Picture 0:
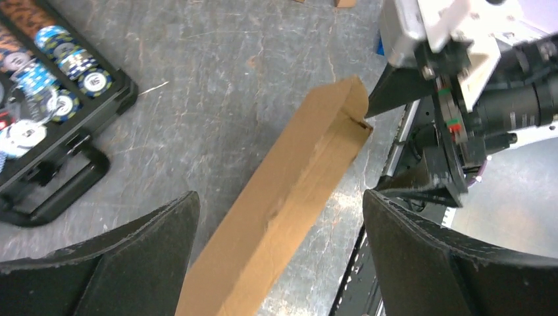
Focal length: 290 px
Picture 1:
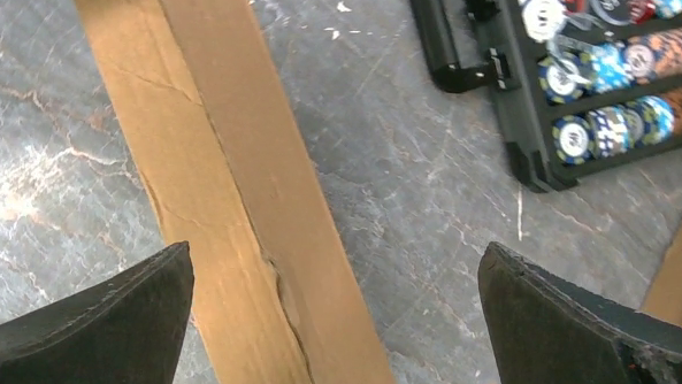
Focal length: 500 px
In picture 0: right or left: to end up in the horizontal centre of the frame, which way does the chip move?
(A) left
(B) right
B
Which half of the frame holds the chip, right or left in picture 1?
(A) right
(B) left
A
